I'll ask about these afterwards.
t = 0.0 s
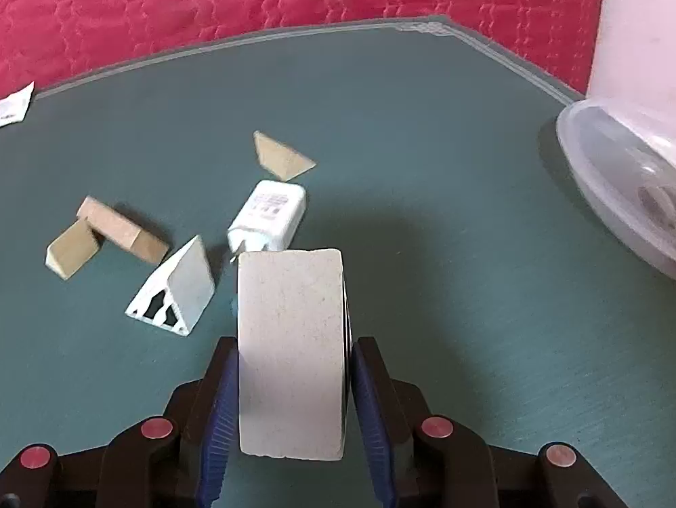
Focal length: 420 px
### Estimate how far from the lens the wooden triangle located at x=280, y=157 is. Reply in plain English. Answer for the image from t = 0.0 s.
About 10.4 inches.

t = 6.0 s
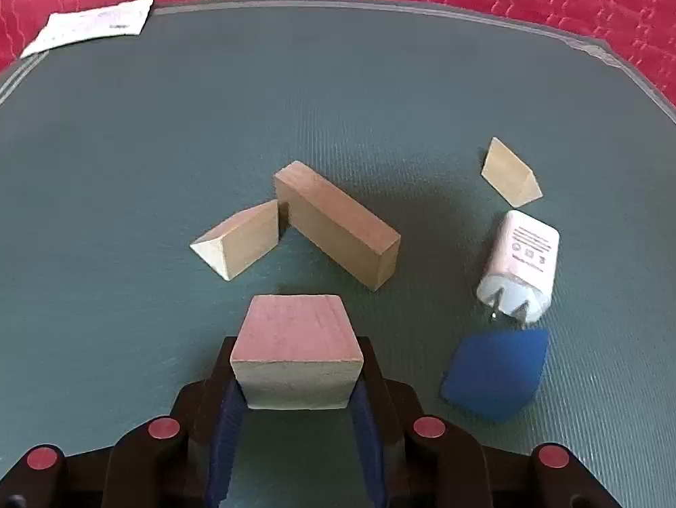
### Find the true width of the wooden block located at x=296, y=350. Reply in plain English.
I'd say 1.3 inches.

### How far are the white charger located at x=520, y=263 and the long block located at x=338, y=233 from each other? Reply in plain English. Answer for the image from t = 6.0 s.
I get 3.0 inches.

